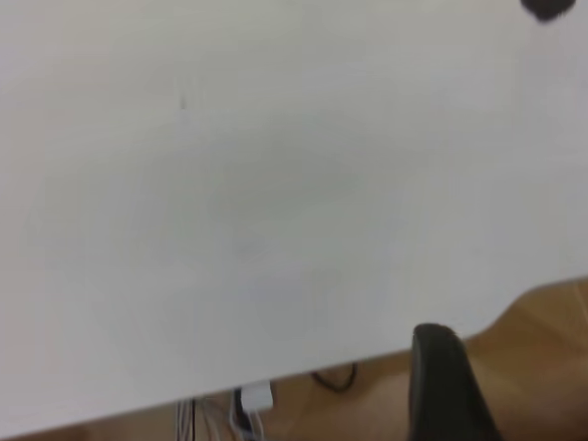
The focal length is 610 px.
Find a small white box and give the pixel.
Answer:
(254, 394)

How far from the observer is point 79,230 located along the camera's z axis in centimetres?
48.8

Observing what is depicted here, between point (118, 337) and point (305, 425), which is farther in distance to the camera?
point (305, 425)

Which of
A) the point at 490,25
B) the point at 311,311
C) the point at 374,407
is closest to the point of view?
the point at 311,311

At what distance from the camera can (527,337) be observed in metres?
1.23

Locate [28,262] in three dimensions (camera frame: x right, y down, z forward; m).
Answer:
(-0.204, 0.032, 0.483)

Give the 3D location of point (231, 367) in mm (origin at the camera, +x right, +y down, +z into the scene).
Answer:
(-46, 107, 449)

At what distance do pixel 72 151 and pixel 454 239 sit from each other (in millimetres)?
311

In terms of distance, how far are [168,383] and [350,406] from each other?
771mm

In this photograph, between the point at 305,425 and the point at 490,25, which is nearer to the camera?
the point at 490,25

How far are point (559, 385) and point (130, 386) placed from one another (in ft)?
3.31

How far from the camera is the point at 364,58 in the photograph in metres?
0.51

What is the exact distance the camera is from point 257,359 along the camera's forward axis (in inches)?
17.68

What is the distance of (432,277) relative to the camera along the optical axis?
456 millimetres

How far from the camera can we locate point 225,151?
1.633 feet

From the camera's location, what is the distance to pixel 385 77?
0.51m

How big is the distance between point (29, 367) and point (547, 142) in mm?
427

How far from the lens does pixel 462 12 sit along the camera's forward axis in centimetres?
51.6
